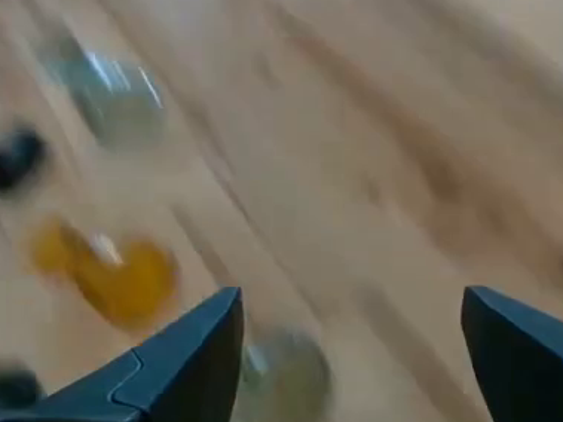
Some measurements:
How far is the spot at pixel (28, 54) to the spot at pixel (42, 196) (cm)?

17.1 cm.

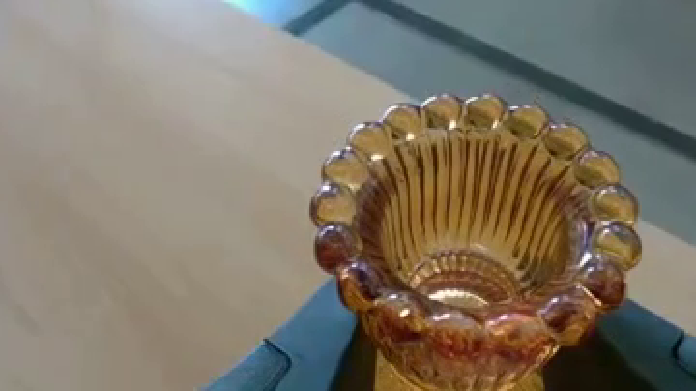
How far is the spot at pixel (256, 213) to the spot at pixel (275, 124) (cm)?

4.2 cm.

